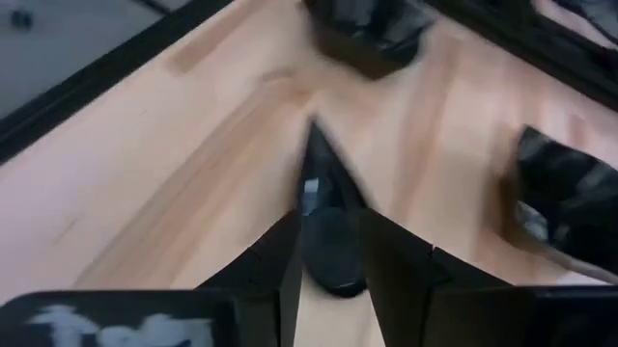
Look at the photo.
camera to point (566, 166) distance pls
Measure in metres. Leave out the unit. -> 0.195
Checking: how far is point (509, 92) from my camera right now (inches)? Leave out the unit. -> 11.0
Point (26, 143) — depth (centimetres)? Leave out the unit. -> 14.8
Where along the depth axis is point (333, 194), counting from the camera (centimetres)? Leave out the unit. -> 16.0
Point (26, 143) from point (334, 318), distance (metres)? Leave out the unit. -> 0.168
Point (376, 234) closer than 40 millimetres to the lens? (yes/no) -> No.
